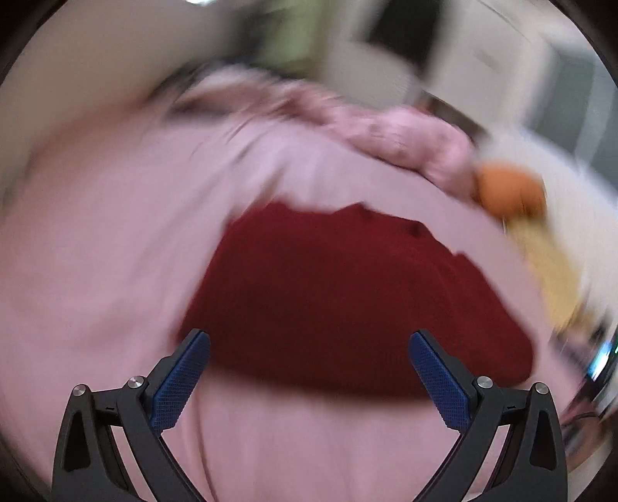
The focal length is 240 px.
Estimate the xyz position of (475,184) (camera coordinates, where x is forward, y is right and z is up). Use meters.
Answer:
(0.800, 0.718, 0.338)

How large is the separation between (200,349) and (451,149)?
0.943 meters

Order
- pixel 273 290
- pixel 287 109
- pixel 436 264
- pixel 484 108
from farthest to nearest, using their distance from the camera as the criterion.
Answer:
pixel 484 108, pixel 287 109, pixel 436 264, pixel 273 290

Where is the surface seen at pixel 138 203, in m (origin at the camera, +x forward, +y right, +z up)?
(0.297, -0.268, 0.093)

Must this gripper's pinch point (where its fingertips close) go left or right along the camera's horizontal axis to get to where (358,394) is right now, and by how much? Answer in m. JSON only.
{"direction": "right", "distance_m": 0.047}

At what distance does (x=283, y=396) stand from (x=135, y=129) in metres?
0.756

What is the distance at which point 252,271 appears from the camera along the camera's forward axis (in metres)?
0.249

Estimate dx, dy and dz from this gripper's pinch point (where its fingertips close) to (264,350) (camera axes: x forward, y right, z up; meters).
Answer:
(0.070, -0.039, -0.044)

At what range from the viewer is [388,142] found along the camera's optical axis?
0.715 m

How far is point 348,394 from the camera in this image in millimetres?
195

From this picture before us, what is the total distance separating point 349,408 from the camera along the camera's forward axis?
0.187m

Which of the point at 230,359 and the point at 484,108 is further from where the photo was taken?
the point at 484,108

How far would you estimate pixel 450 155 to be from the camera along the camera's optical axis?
0.683 meters

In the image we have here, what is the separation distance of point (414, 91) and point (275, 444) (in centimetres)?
178.4

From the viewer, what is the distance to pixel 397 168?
2.435 ft

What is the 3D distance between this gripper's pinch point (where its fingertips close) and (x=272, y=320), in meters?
0.098

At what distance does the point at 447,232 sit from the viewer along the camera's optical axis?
20.11 inches

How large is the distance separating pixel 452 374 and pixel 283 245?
23.7 centimetres

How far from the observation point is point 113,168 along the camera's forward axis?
0.340 m

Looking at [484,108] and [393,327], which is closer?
[393,327]

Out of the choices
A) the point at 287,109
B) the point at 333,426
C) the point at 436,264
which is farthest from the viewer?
the point at 287,109

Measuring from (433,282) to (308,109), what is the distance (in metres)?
0.803

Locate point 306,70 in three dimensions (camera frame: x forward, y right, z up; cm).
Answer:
(112.4, -0.9, 119.3)

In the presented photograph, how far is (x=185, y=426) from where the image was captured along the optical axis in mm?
137

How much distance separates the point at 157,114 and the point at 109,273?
0.689m

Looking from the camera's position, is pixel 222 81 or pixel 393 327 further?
pixel 222 81

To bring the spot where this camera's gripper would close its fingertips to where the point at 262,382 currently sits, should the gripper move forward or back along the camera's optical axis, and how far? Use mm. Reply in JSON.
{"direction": "forward", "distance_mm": 54}
